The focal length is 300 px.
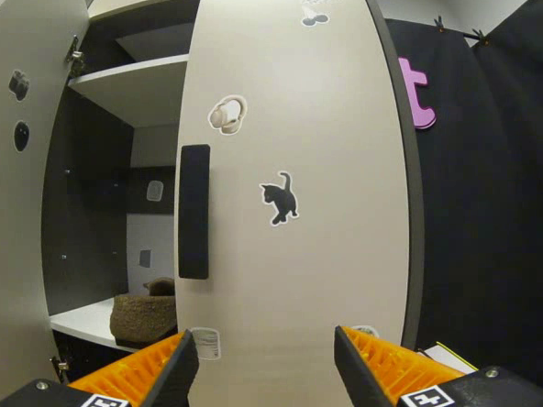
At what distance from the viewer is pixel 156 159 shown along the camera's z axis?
2.022 feet

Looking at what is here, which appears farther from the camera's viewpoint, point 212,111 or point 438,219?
point 438,219

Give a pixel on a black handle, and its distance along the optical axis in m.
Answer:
(193, 211), 0.267 m

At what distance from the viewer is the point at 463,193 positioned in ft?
2.228

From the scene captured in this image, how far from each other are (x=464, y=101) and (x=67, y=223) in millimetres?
1071

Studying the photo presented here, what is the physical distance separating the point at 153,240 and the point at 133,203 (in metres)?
0.109

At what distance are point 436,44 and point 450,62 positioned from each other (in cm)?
9.9

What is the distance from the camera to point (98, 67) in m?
0.437

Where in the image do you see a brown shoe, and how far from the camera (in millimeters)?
(143,314), 308 millimeters

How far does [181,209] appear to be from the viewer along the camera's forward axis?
26.8 centimetres

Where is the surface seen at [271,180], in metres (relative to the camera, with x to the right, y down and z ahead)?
(0.001, -0.027, 0.293)

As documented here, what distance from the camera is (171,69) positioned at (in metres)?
0.382

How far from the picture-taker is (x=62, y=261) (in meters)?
0.390

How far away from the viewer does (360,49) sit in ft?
1.005

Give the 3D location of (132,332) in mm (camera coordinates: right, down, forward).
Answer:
(-166, 180, 295)

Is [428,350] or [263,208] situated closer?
[263,208]

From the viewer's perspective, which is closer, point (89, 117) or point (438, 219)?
point (89, 117)

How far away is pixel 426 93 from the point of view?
0.741m

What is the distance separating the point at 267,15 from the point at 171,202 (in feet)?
1.498
